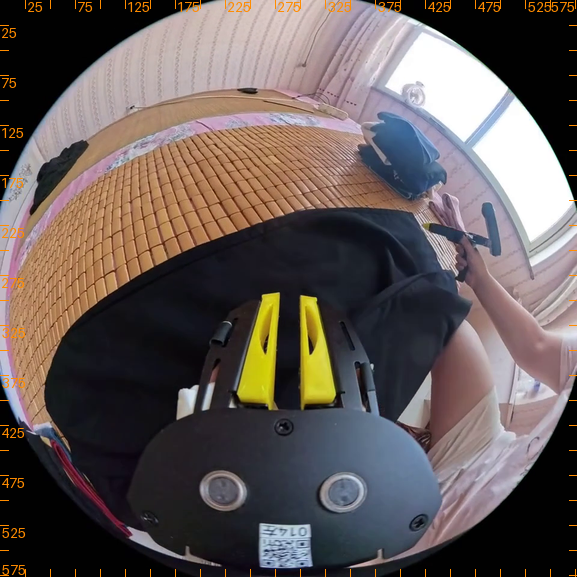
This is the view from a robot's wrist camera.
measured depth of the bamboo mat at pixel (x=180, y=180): 32.0 cm
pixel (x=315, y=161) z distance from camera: 46.5 cm
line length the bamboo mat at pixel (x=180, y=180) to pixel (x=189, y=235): 19.9 cm
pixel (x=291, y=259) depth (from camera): 30.6 cm
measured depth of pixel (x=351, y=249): 34.7 cm
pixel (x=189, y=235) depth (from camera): 28.5 cm
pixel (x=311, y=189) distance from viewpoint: 40.7 cm
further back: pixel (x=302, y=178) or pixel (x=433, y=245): Pixel (x=433, y=245)
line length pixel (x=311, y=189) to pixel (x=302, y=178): 5.1 cm
